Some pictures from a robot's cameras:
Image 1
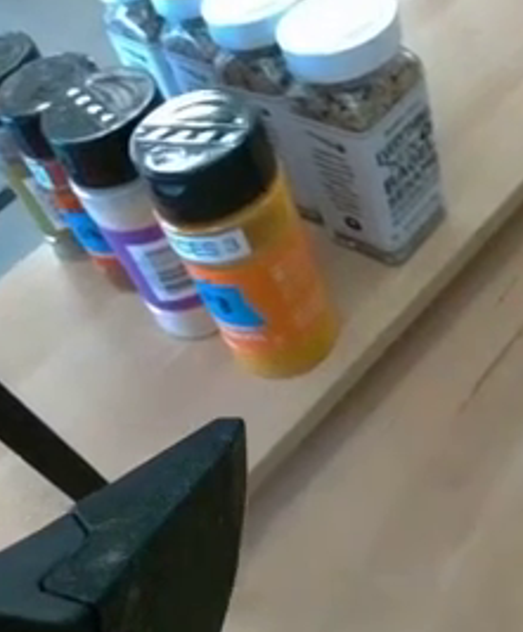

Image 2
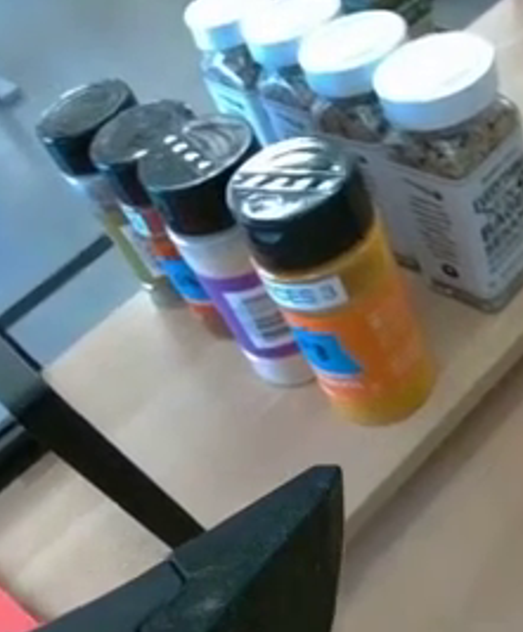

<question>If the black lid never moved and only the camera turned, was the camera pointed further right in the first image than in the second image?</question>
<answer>yes</answer>
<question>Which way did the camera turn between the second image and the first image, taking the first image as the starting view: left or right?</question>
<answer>left</answer>
